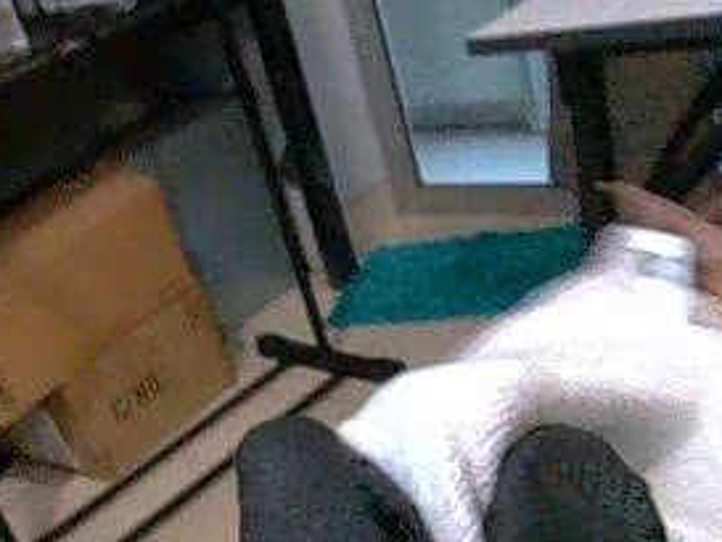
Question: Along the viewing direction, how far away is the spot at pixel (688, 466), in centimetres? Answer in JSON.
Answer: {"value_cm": 11.0}

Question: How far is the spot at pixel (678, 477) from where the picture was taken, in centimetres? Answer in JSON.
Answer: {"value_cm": 10.8}

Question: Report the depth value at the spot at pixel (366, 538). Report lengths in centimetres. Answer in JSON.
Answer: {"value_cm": 7.0}

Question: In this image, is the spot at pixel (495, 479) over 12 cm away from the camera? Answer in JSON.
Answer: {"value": false}

